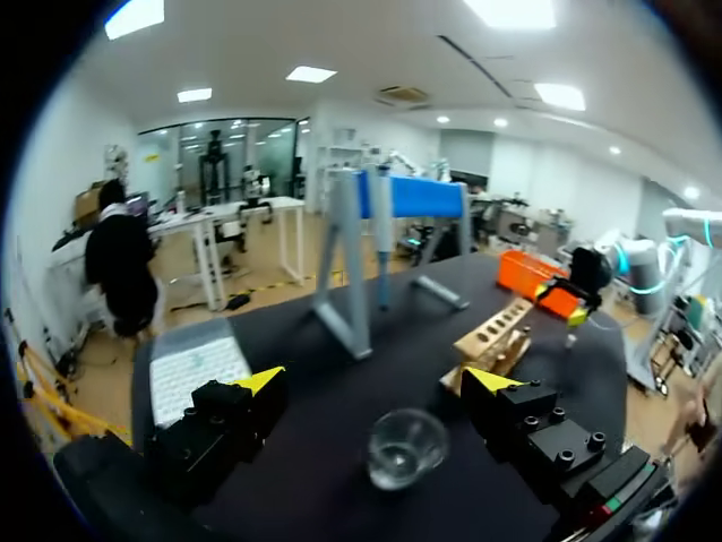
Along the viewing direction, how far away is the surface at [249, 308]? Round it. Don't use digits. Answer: One hundred seventy-three centimetres.
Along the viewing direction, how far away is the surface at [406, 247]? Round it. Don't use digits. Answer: Three hundred twenty-six centimetres.
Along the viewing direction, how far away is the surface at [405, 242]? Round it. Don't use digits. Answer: Three hundred eleven centimetres.
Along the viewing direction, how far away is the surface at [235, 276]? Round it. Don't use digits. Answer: Two hundred eighteen centimetres.
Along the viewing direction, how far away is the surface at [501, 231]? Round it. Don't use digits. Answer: Three hundred sixty-four centimetres.
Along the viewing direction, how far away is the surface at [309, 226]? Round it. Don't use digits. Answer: Three hundred ninety-three centimetres.
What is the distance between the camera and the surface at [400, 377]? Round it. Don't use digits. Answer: Thirty-three centimetres.
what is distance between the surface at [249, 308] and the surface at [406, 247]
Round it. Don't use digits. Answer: Two hundred twenty-three centimetres.
